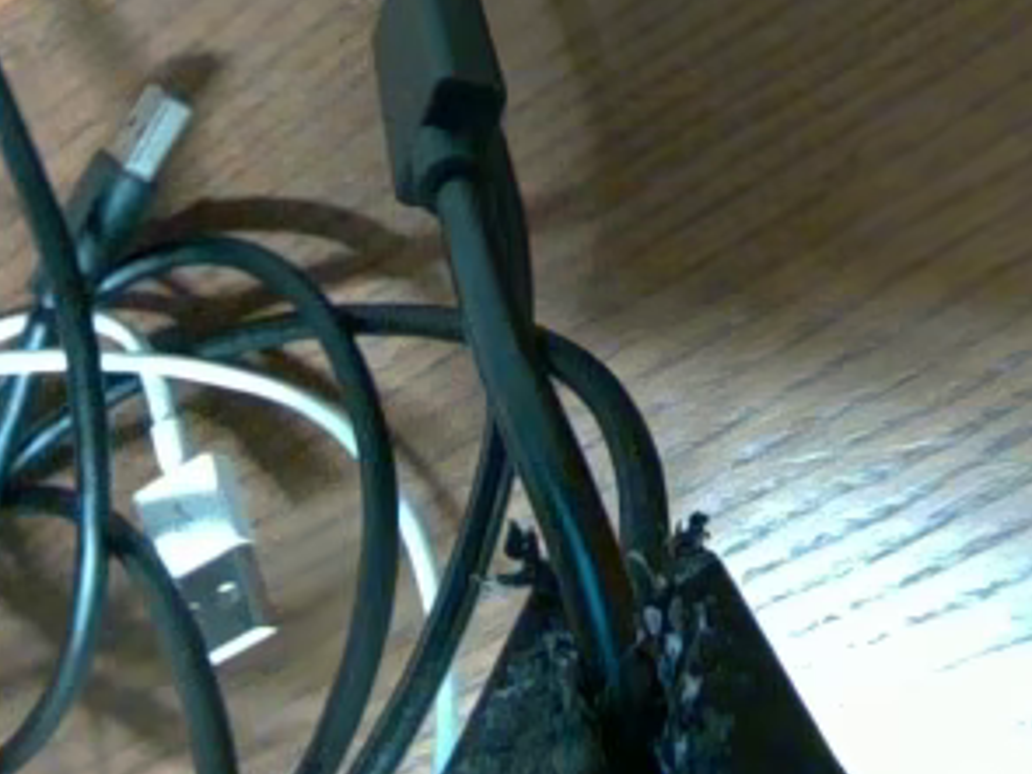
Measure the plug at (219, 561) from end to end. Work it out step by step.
Real size ≈ 2.9 cm
Opposite edges: (174, 471), (258, 640)
Size in pixels = √((258 − 174)² + (640 − 471)²) = 189 px
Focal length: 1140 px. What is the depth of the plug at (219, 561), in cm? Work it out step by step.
Depth = focal length × real size / size in pixels = 1140 × 2.9 / 189 = 17.5 cm
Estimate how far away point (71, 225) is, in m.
0.177
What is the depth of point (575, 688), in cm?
7.2
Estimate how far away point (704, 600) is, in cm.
8.3
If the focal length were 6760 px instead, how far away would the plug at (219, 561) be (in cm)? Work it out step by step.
Depth = focal length × real size / size in pixels = 6760 × 2.9 / 189 = 103.7 cm
